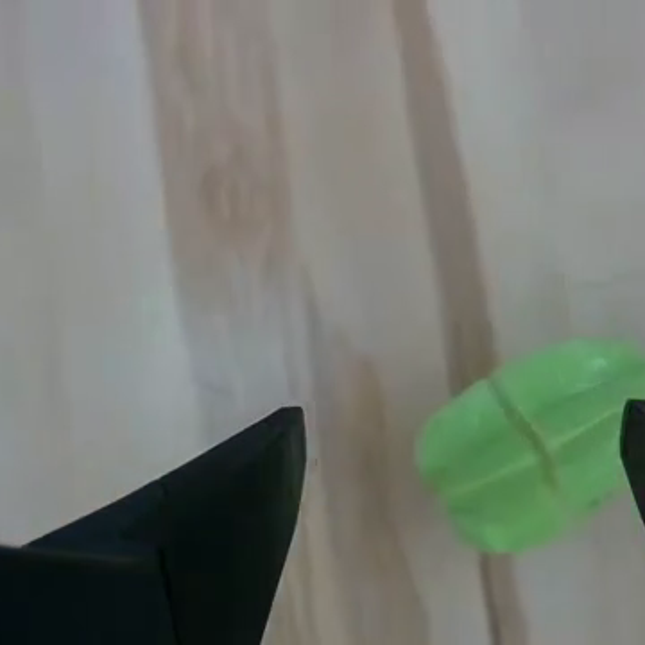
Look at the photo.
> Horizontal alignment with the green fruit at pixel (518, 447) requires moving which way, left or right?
right
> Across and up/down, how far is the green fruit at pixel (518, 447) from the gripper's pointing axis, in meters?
right by 0.021, down by 0.032
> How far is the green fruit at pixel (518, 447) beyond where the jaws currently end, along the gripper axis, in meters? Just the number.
0.045
